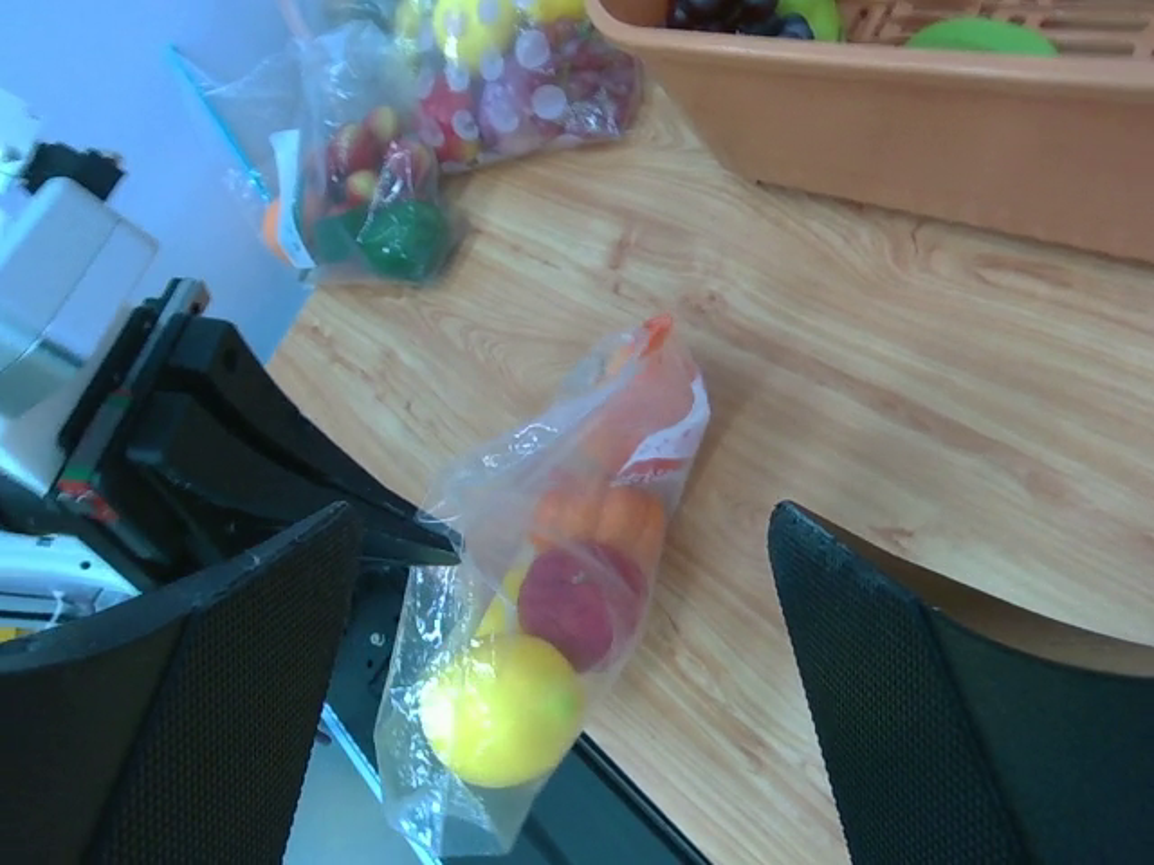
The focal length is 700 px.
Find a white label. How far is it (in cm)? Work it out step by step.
Pixel: (285, 143)
Edges: (281, 132), (298, 266)
Apparent size = √((298 − 281)² + (266 − 132)²) = 135 px
True size ≈ 11.7 cm
Distance from the camera = focal length × true size / apparent size = 700 × 11.7 / 135 = 60.7 cm
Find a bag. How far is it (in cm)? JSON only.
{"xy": [514, 638], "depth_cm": 28.6}
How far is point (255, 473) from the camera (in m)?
0.207
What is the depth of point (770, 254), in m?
0.462
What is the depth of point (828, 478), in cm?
40.0
